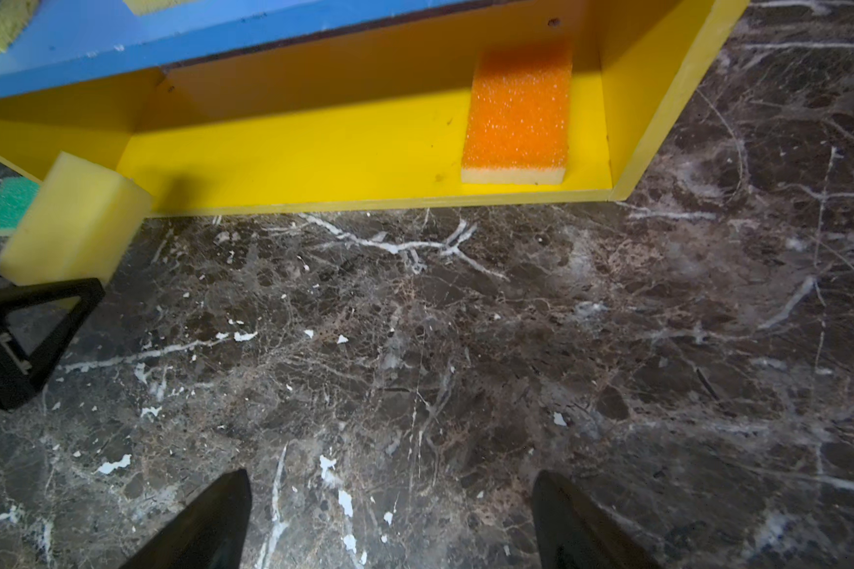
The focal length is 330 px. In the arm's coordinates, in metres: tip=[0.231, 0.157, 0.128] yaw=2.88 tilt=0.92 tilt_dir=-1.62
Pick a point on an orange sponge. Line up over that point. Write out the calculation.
Orange sponge: pixel (517, 112)
Going straight down, the gripper lands at: (437, 475)
Offset right in the picture ≈ 0.078 m
Offset up in the picture ≈ 0.220 m
Picture right, in the arm's axes = (cos(yaw), sin(yaw)) = (cos(2.88), sin(2.88)) = (-0.966, 0.259)
Picture up, in the arm's axes = (-sin(yaw), cos(yaw)) = (-0.259, -0.966)
Move = offset right × picture right + offset up × picture up = 0.078 × (-0.966, 0.259) + 0.220 × (-0.259, -0.966) = (-0.132, -0.192) m
New position = tip + move = (0.231, 0.157) + (-0.132, -0.192) = (0.099, -0.035) m
Distance to move = √((-0.132)² + (-0.192)²) = 0.233 m
Lined up before moving (within 0.02 m)? 0.233 ≥ 0.02, so no
